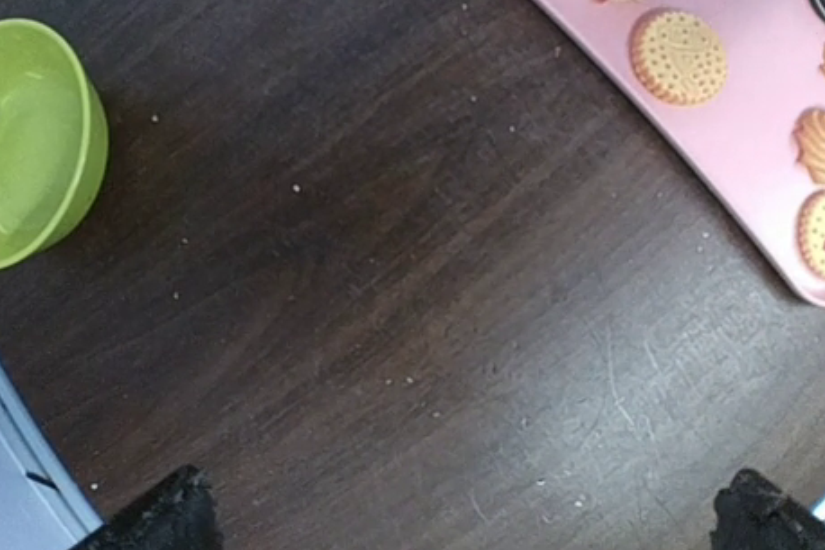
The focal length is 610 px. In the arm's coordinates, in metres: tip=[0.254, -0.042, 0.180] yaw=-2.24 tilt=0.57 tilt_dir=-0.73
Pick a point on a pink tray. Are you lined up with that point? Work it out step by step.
Pink tray: pixel (735, 139)
Going straight down, the gripper lands at: (450, 372)
Offset right in the picture ~ 0.142 m
Offset up in the picture ~ 0.109 m
Picture right, in the arm's axes = (cos(yaw), sin(yaw)) = (cos(-2.24), sin(-2.24)) = (-0.620, -0.784)
Picture up, in the arm's axes = (-sin(yaw), cos(yaw)) = (0.784, -0.620)
Move = offset right * picture right + offset up * picture up = 0.142 * (-0.620, -0.784) + 0.109 * (0.784, -0.620) = (-0.003, -0.179) m
Goal = tip + move = (0.254, -0.042) + (-0.003, -0.179) = (0.251, -0.221) m
Length of the move = sqrt((-0.003)**2 + (-0.179)**2) = 0.179 m
Lined up (within 0.02 m)? 0.179 >= 0.02, so no
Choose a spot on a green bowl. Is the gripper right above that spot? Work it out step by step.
Green bowl: pixel (9, 130)
Going straight down, the gripper lands at: (450, 372)
Offset right in the picture ~ -0.227 m
Offset up in the picture ~ 0.108 m
Picture right, in the arm's axes = (cos(yaw), sin(yaw)) = (cos(-2.24), sin(-2.24)) = (-0.620, -0.784)
Picture up, in the arm's axes = (-sin(yaw), cos(yaw)) = (0.784, -0.620)
Move = offset right * picture right + offset up * picture up = -0.227 * (-0.620, -0.784) + 0.108 * (0.784, -0.620) = (0.225, 0.111) m
Goal = tip + move = (0.254, -0.042) + (0.225, 0.111) = (0.479, 0.069) m
Length of the move = sqrt(0.225**2 + 0.111**2) = 0.251 m
Lined up (within 0.02 m)? 0.251 >= 0.02, so no
